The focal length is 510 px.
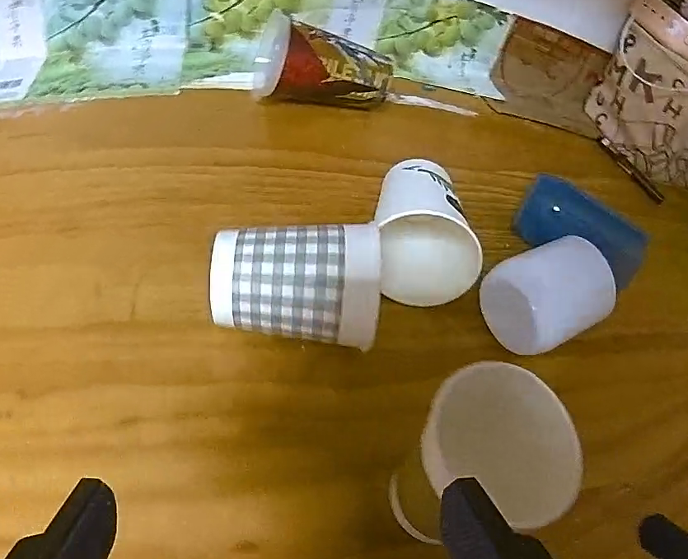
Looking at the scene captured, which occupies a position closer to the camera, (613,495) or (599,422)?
(613,495)

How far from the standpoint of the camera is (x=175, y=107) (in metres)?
0.412

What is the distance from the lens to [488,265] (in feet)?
1.206

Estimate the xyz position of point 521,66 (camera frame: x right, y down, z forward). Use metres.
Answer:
(0.229, -0.274, 0.578)

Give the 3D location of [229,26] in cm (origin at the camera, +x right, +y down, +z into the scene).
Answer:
(-11.1, -27.4, 48.4)

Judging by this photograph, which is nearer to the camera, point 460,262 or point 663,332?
point 460,262

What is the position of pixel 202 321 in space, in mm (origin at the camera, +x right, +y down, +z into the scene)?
(-80, 23, 280)

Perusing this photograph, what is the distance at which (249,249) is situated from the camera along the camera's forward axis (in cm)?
24.9

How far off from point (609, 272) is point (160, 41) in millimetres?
473

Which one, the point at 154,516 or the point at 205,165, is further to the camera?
the point at 205,165

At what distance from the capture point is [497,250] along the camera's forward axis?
38.1 cm

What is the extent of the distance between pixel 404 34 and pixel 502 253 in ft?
0.996

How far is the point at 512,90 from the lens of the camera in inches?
23.14

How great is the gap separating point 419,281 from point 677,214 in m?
0.448

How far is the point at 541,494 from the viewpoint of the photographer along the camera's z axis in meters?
0.177

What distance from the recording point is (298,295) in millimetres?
245

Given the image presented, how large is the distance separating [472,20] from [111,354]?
0.518 m

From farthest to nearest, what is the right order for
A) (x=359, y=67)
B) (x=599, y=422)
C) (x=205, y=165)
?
(x=359, y=67) > (x=205, y=165) > (x=599, y=422)

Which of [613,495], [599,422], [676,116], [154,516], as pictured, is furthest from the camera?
[676,116]

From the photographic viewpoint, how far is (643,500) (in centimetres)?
27.3

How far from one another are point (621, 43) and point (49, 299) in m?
0.676

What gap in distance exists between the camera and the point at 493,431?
0.191 meters

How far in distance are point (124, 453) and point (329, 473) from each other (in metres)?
0.104
